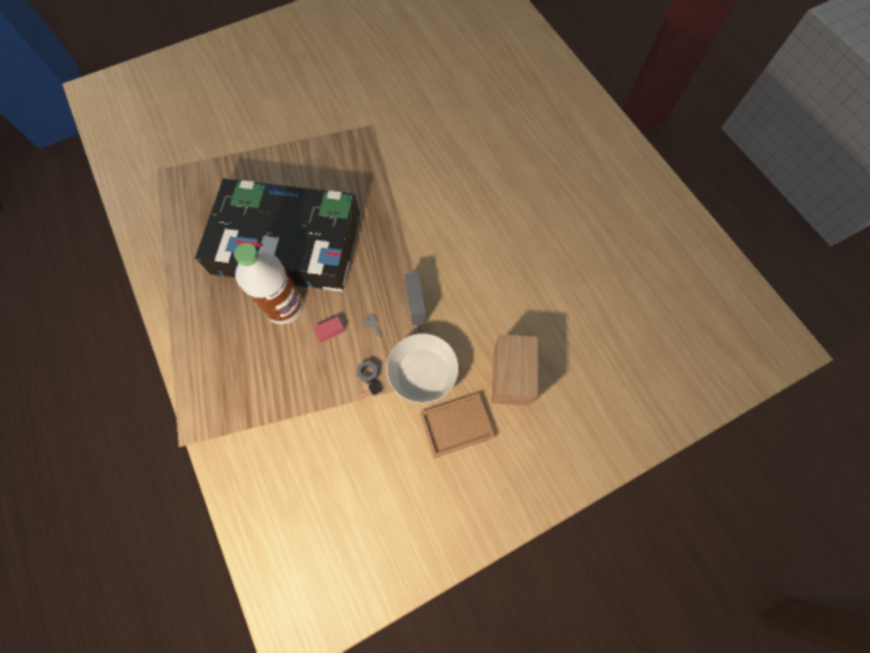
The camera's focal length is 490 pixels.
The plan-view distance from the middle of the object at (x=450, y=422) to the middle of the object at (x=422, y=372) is 0.10 metres.
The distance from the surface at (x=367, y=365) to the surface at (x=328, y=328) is 0.09 metres.
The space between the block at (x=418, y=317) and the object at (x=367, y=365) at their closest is 0.10 metres.
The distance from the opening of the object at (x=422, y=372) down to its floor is 0.04 metres.
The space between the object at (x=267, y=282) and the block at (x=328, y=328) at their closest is 0.04 metres.
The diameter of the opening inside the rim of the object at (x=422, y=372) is 0.11 metres.
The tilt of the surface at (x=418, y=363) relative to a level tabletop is 0°.
